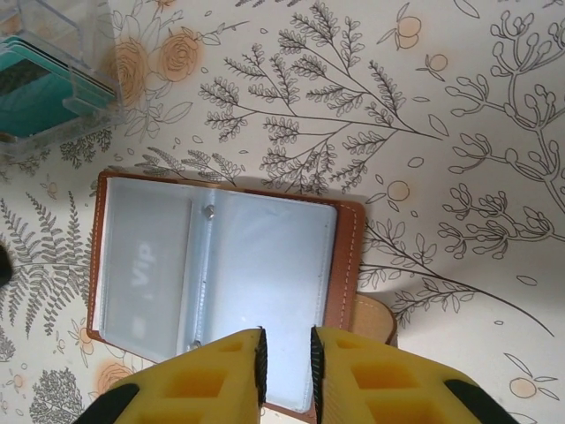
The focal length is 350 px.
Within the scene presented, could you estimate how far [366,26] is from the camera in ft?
0.497

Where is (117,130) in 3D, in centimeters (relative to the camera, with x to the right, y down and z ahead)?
(-10.1, -4.9, 20.7)

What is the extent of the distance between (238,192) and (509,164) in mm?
115

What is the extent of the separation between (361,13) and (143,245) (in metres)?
0.158

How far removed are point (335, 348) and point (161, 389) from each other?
36 mm

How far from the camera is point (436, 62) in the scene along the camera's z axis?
14.1cm

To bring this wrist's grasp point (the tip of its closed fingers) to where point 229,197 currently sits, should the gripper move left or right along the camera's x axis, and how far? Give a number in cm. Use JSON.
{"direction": "left", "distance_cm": 2.8}

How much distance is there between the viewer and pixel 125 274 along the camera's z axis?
193 millimetres

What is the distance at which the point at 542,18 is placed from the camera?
0.128 metres

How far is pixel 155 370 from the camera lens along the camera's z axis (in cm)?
6.8

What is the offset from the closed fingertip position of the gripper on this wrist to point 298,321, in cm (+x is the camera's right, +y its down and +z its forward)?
(0.5, 1.4, 6.3)

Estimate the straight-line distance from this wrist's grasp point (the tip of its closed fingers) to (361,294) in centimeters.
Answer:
6.8

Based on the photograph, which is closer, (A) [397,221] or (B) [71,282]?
(A) [397,221]

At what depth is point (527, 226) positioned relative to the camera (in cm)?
13.0

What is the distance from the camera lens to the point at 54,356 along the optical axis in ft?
0.760

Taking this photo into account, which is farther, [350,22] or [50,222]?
[50,222]

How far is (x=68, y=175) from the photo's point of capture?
0.223 m

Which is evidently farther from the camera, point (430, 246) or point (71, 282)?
point (71, 282)

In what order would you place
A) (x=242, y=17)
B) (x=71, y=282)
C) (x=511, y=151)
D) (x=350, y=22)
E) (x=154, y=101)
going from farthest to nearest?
(x=71, y=282), (x=154, y=101), (x=242, y=17), (x=350, y=22), (x=511, y=151)

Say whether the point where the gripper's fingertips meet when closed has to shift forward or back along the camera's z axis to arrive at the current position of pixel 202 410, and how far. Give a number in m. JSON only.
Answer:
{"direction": "back", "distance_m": 0.036}

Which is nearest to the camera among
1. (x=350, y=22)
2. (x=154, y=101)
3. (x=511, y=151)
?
(x=511, y=151)

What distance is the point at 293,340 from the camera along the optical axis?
15.8 cm

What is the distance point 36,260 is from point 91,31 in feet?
0.515

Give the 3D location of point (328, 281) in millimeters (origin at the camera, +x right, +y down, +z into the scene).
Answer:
(19, 31, 153)

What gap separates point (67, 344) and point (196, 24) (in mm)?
217

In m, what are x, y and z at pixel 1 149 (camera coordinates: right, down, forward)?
(-0.191, -0.042, 0.229)

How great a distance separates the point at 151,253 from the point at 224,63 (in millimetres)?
108
